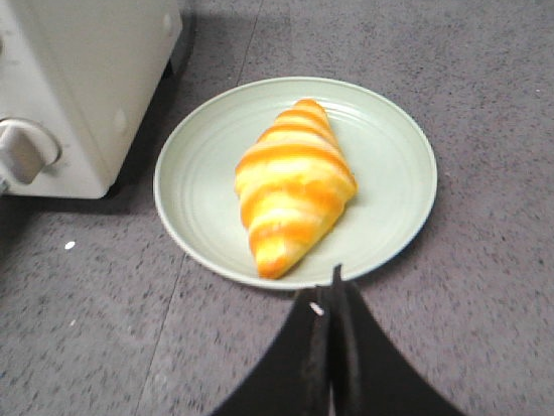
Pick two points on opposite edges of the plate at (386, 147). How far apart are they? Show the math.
Physical span ≈ 19.3 cm
Edge pixels: (155, 203), (434, 161)
Span in pixels = √((434 - 155)² + (203 - 161)²) = 282 px
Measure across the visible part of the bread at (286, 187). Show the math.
Physical span ≈ 7.8 cm
Edge pixels: (248, 149), (330, 230)
Span in pixels = √((330 - 248)² + (230 - 149)²) = 115 px
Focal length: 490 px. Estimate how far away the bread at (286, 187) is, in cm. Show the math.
Distance = focal length · physical span / span in pixels = 490 · 7.8 / 115 = 33.2 cm
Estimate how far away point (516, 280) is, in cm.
32.2
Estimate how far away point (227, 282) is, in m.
0.319
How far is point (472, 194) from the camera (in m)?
0.368
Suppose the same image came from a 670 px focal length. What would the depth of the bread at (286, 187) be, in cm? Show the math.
Distance = focal length · physical span / span in pixels = 670 · 7.8 / 115 = 45.4 cm
